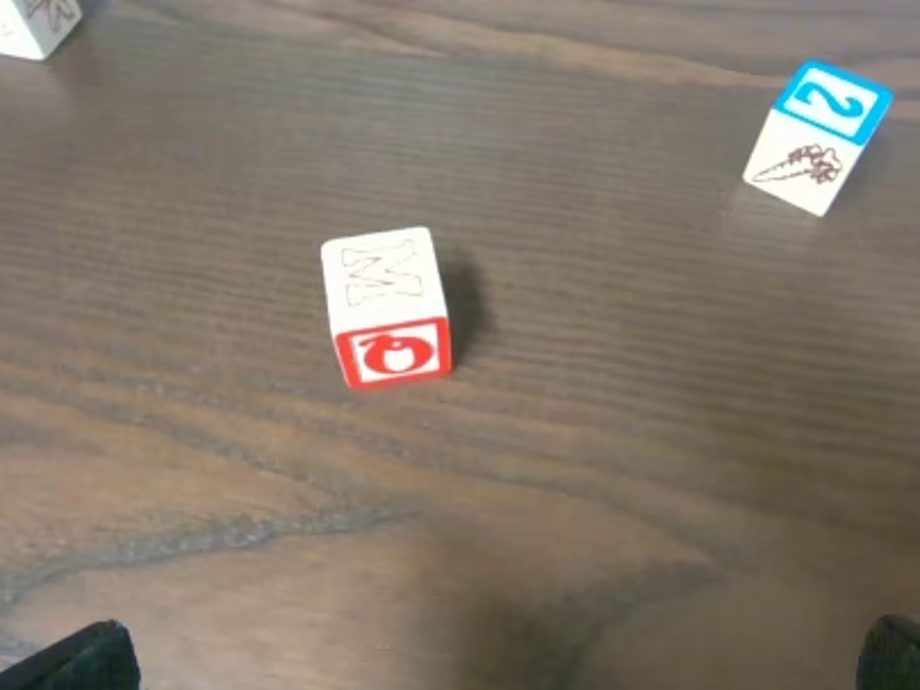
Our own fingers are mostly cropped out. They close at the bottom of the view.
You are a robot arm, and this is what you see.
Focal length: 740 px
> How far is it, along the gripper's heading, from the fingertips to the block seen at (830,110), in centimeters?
16.8 cm
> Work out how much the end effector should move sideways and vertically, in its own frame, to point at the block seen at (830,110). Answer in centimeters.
Right: 10.3 cm / up: 6.1 cm
